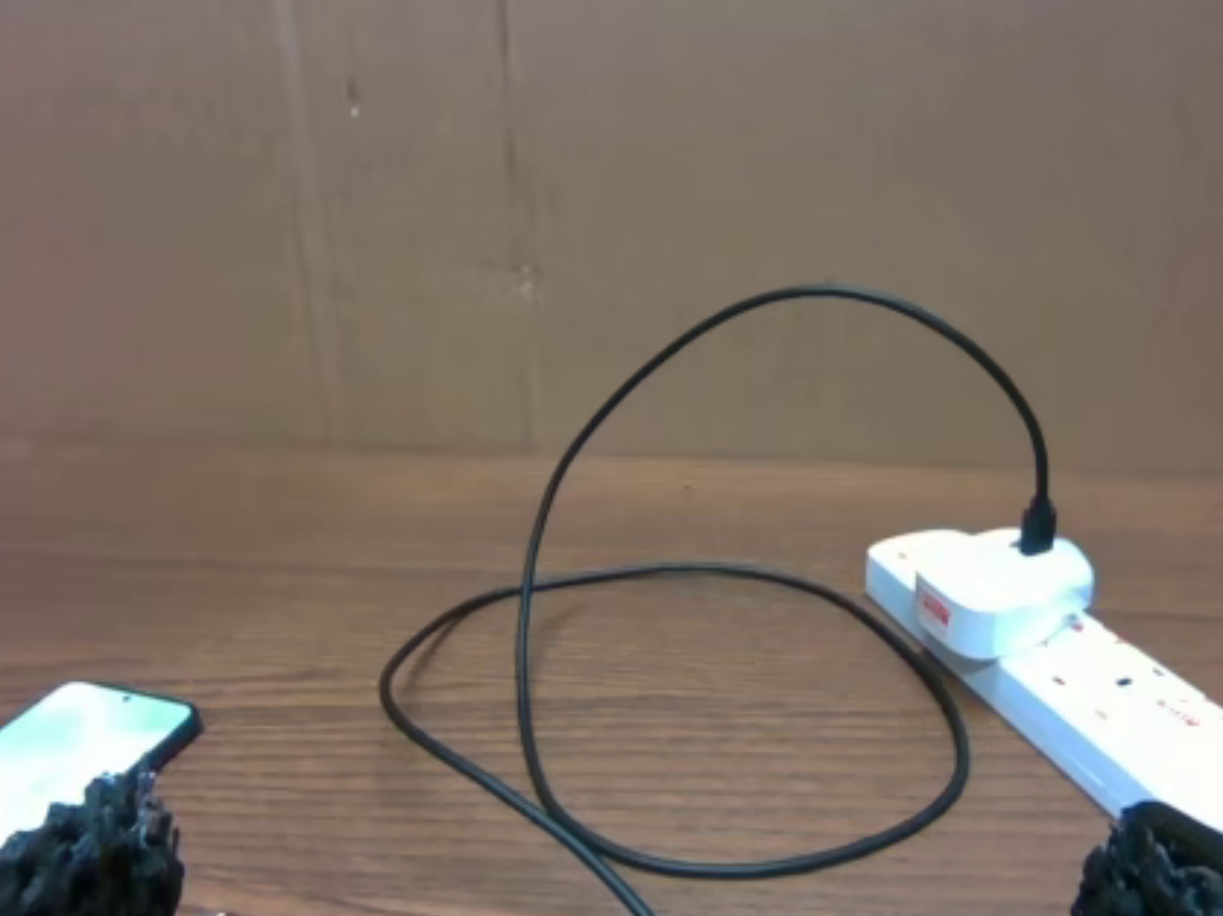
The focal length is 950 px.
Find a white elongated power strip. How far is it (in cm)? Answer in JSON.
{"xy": [1133, 733], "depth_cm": 33.5}
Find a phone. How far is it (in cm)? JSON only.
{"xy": [92, 733], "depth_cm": 38.4}
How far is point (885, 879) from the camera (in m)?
0.316
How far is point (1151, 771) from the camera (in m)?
0.319
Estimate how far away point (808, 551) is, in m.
0.516
